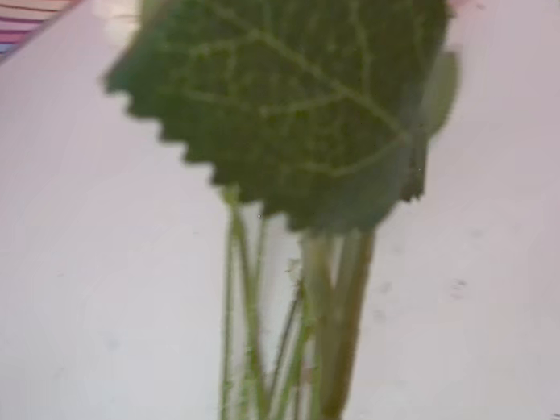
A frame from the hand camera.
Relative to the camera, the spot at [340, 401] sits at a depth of 78 mm.
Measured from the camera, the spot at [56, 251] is 421 mm away.
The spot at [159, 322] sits 362 mm from the camera.
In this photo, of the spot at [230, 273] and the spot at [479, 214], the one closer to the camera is the spot at [479, 214].
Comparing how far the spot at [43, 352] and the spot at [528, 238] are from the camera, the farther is the spot at [43, 352].
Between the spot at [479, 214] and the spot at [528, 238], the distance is 28 mm.
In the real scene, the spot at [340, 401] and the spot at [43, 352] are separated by 370 mm, point to point.
